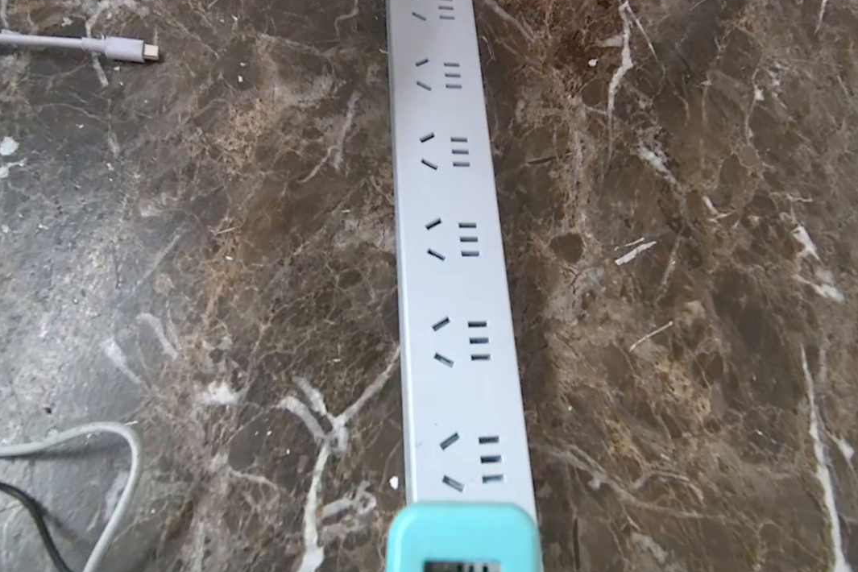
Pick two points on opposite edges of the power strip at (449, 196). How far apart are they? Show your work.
Real size ≈ 4.3 cm
Opposite edges: (394, 203), (494, 191)
Size in pixels = √((494 - 394)² + (203 - 191)²) = 101 px
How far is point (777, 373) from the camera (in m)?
0.259
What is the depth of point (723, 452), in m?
0.240
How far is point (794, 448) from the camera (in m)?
0.246
